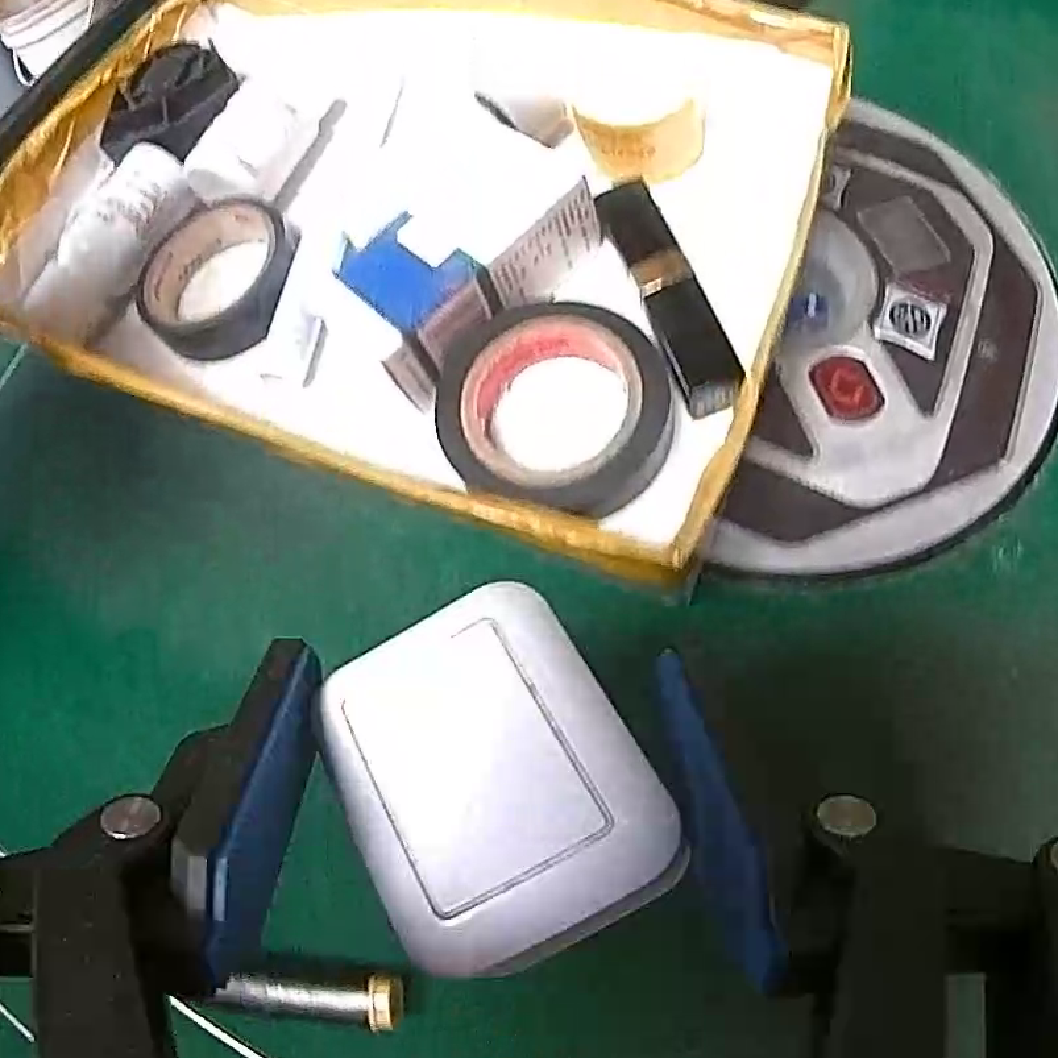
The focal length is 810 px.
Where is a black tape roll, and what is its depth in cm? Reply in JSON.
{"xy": [526, 336], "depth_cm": 21.4}
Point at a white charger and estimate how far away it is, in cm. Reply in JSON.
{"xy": [510, 817], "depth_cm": 8.4}
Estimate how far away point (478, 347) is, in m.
0.214
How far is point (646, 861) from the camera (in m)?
0.079
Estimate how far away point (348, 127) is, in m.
0.291
